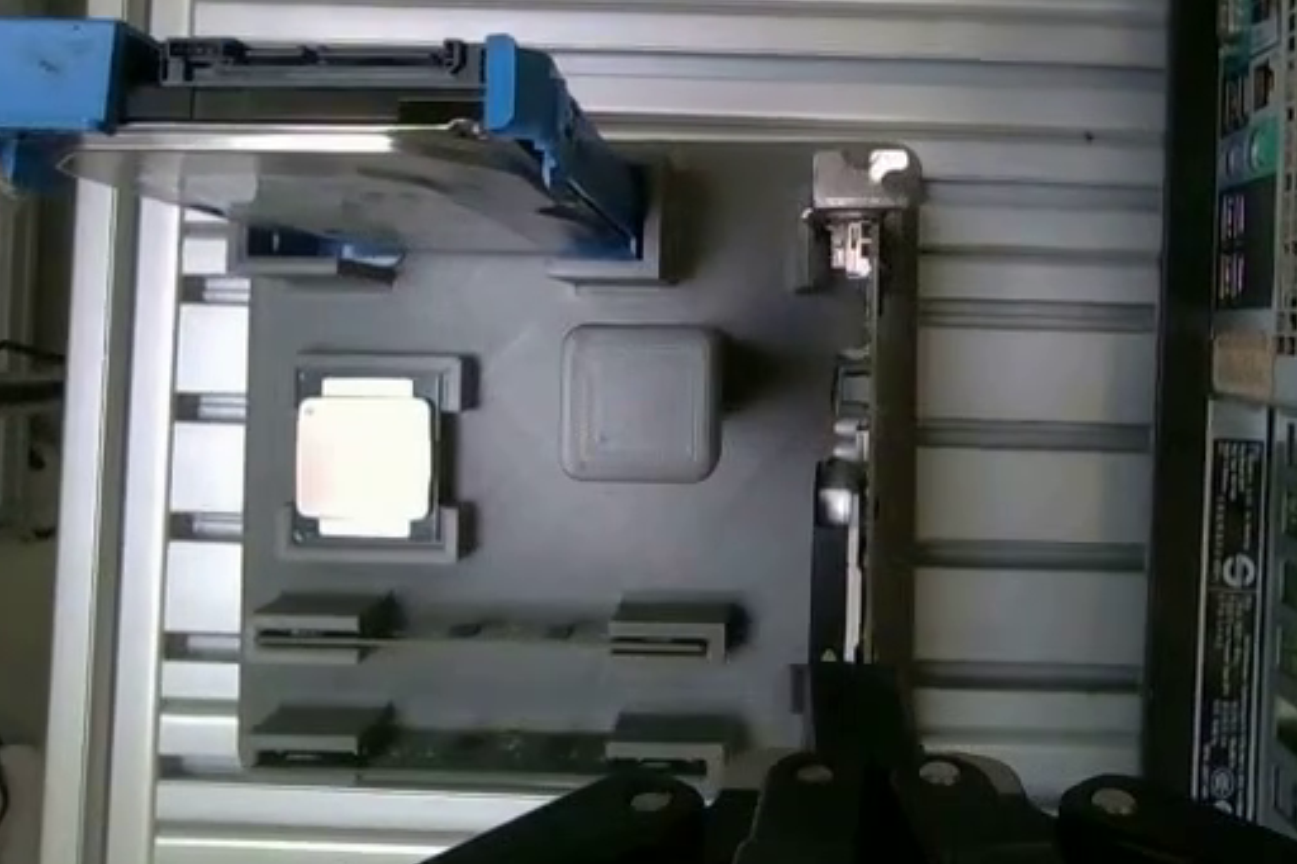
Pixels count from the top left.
The camera is separated from the square silver processor chip at (363, 462) by 303 mm.
Measured across, the square silver processor chip at (363, 462) comes to 41 mm.
